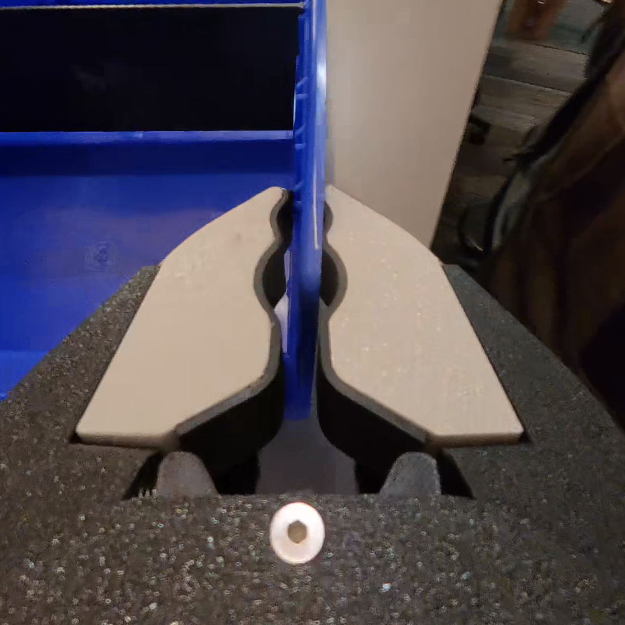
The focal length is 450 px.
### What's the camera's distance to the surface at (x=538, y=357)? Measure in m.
0.079 metres

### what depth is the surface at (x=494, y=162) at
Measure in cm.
119.9 centimetres

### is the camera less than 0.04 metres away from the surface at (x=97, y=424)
no

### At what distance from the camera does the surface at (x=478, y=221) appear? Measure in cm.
99.8 centimetres

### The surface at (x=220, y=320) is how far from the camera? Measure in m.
0.083 metres

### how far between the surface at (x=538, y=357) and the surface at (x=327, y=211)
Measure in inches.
2.2 inches

